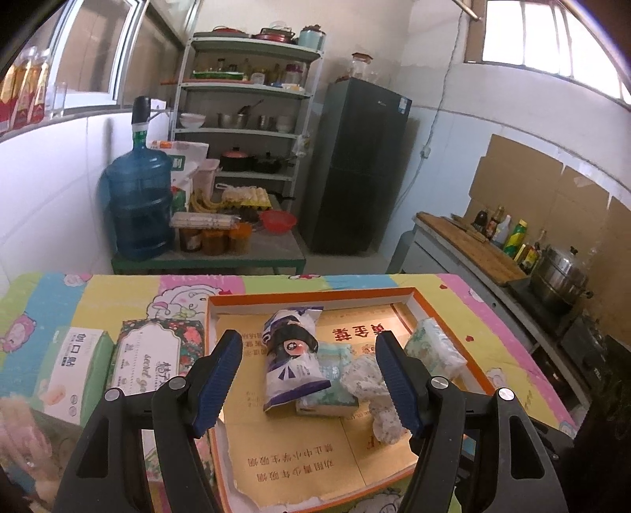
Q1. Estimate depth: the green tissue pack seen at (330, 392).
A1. About 18.6 cm.

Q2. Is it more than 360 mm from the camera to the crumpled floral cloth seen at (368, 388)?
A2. No.

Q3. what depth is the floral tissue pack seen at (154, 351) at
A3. About 15.4 cm.

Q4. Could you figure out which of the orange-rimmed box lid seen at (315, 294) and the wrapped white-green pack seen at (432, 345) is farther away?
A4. The orange-rimmed box lid.

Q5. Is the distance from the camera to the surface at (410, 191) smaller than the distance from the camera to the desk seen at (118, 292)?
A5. No.

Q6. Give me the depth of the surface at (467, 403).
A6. About 6.4 cm.

